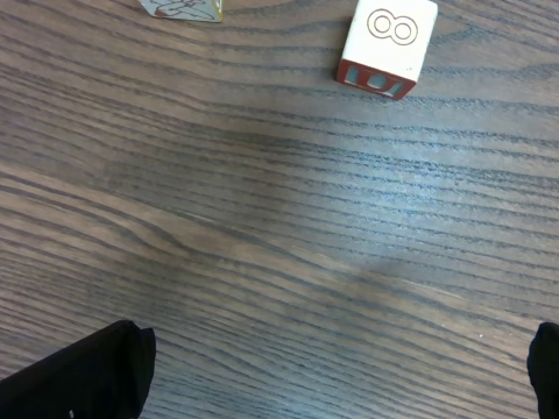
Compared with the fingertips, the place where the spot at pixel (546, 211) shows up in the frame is higher.
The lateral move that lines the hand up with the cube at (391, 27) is 2.4 cm to the right.
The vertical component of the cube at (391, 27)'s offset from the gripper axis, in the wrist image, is 7.2 cm up.
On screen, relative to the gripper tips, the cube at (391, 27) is higher.
